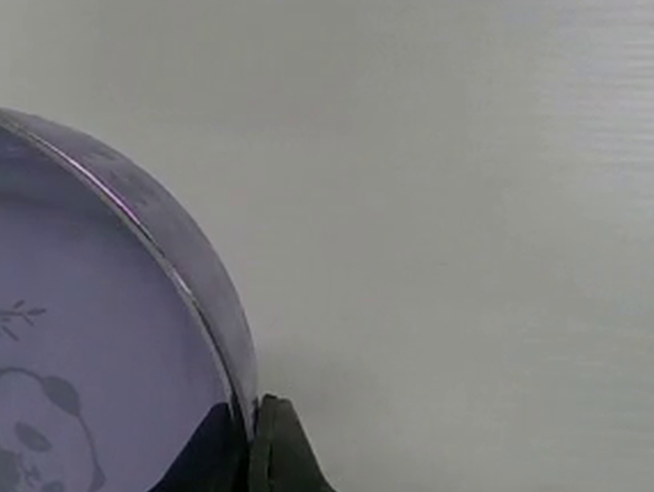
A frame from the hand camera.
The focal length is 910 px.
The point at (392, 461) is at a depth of 0.286 m.
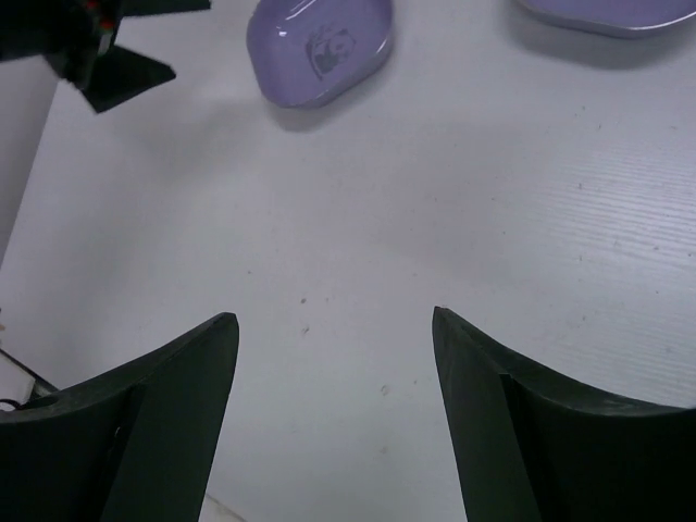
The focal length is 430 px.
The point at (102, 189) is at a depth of 0.549 m.
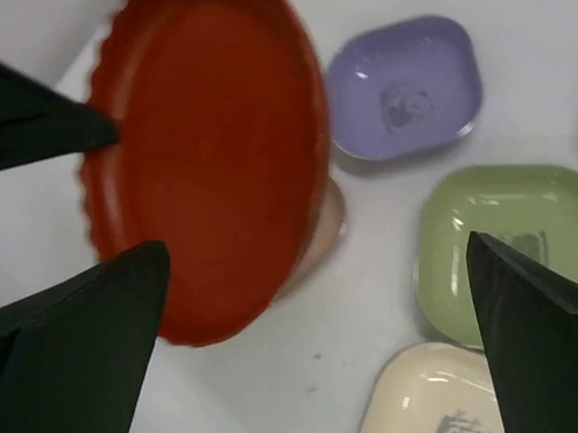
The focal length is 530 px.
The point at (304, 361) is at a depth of 0.460 m.
